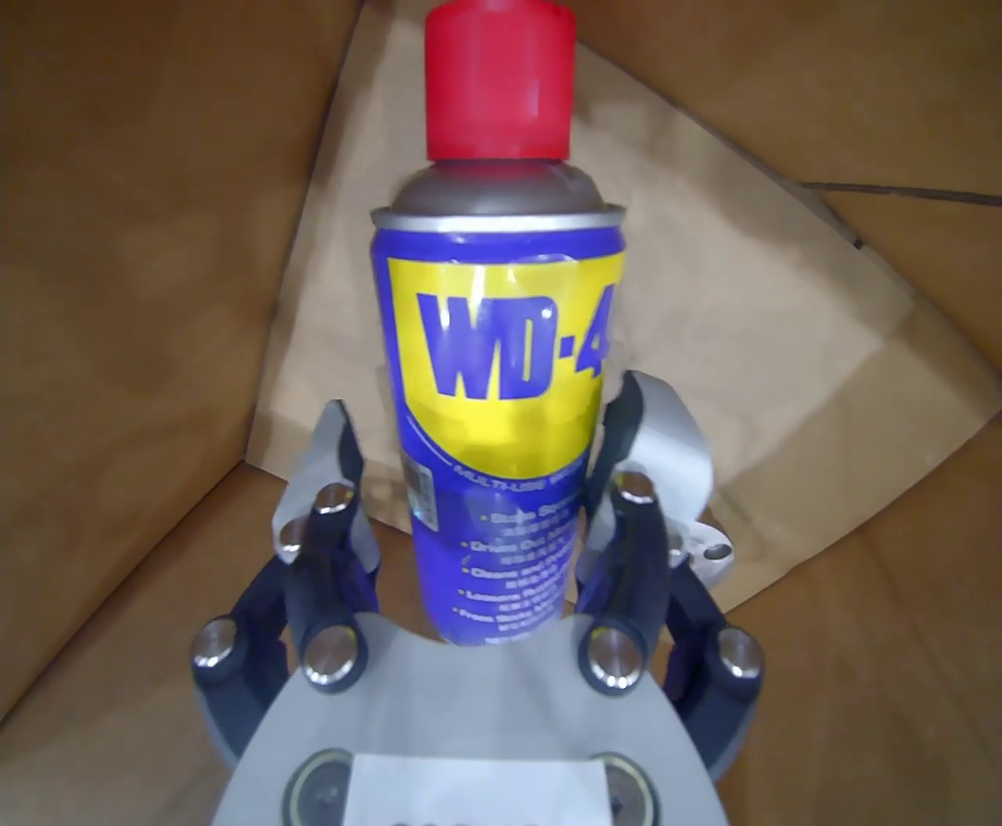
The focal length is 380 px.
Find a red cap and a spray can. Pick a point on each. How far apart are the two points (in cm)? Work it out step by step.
Red cap: pixel (499, 61), depth ≈ 6.6 cm
Spray can: pixel (499, 248), depth ≈ 7.0 cm
Difference in the image plane ≈ 3.5 cm
Depth difference = 7.0 − 6.6 = 0.4 cm
Total distance = √(difference in the image plane² + depth difference²) = √(3.5² + 0.4²) = 3.5 cm
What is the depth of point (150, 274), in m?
0.083
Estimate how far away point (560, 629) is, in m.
0.062
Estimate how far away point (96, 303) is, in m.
0.072
